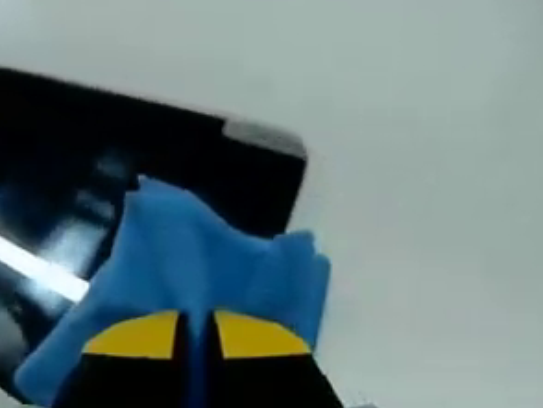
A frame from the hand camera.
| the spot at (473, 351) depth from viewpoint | 14 cm. |
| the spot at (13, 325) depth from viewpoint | 12 cm. |
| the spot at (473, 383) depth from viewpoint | 13 cm. |
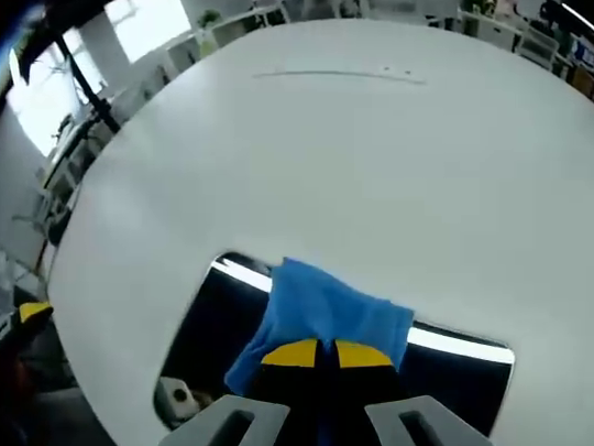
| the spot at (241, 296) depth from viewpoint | 15 cm. |
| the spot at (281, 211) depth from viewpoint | 19 cm. |
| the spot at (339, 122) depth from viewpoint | 23 cm. |
